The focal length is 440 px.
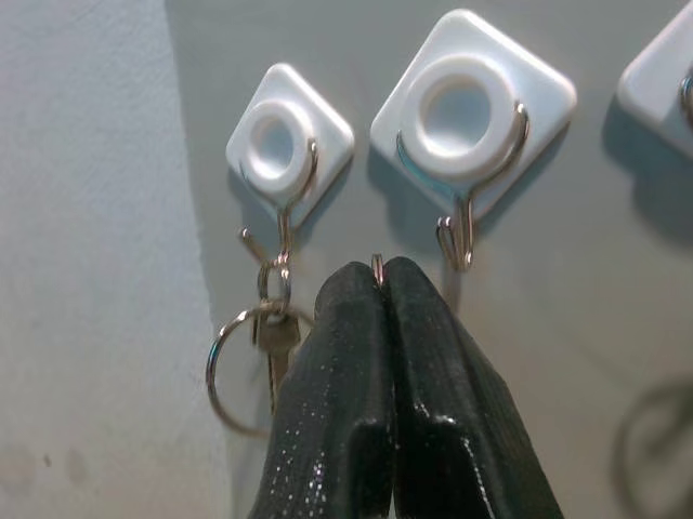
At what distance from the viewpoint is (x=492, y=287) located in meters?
0.122

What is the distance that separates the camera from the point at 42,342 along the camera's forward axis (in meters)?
0.294

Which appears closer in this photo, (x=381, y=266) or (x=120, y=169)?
(x=381, y=266)

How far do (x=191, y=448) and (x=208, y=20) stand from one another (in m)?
0.193

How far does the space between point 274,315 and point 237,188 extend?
0.053 metres

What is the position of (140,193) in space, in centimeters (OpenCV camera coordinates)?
(-10.1, -3.0, 21.1)

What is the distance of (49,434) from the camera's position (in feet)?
1.003

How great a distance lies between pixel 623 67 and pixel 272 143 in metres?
0.105

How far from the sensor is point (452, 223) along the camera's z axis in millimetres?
123

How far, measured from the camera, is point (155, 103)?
0.641ft

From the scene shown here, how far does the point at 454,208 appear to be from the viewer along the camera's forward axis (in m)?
0.120

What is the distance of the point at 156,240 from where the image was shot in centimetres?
20.8

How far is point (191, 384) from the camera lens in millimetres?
206

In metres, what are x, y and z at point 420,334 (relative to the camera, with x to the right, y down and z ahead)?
(0.012, 0.013, 0.070)

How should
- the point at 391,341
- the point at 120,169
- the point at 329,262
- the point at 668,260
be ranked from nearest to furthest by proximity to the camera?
the point at 391,341
the point at 668,260
the point at 329,262
the point at 120,169

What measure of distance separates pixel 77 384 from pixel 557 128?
0.299 meters

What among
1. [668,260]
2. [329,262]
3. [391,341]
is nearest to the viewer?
[391,341]

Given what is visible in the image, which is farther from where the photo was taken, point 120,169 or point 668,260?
point 120,169

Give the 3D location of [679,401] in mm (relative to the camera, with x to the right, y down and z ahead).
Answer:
(77, 34, 101)

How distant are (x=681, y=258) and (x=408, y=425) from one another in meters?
0.081

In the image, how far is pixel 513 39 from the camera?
0.113m

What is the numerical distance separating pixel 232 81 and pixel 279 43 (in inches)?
1.00
